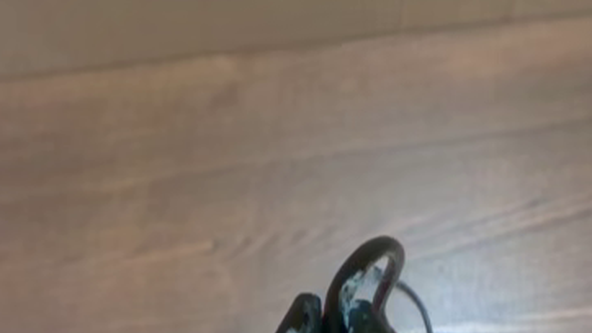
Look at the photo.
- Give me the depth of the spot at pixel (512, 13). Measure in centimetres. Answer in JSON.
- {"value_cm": 68.1}
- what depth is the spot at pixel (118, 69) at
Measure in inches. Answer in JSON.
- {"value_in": 28.4}
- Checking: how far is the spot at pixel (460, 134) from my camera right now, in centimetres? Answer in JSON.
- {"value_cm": 62.7}
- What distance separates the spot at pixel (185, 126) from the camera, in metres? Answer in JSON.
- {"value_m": 0.673}
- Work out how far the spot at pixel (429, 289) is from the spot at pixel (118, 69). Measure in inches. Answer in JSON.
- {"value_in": 19.1}
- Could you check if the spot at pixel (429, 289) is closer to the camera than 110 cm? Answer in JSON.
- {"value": true}
